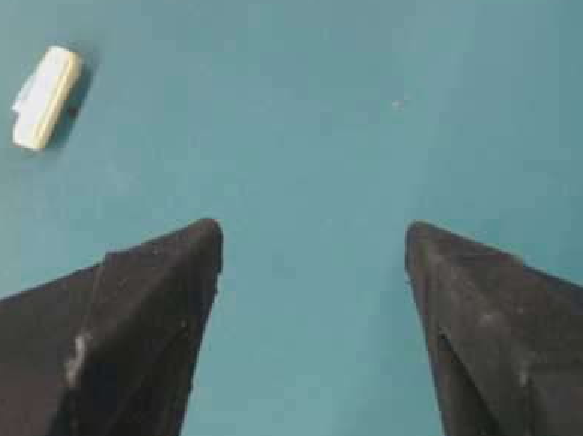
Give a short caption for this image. Gripper over a teal surface
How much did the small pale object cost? The photo doesn't show its price, so I can't tell.
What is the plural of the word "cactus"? Cacti or cactuses
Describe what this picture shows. Two dark gripper fingers reach in from the bottom corners over a blue-green surface, with a small pale, oblong object at the upper left.
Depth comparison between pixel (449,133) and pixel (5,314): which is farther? I'd go with pixel (449,133).
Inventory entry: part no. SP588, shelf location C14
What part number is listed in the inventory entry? The part number listed is SP588.
